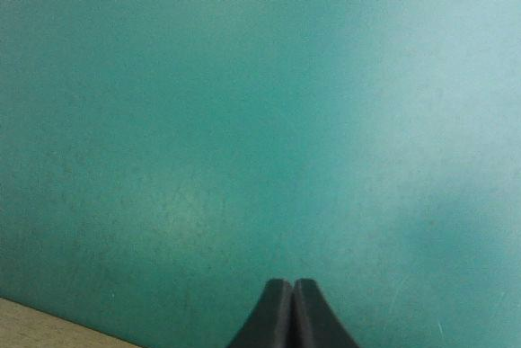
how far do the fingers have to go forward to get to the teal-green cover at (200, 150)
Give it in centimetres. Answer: 17.7 centimetres more.
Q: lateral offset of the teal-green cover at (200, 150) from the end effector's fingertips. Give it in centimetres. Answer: Around 5.8 centimetres left.
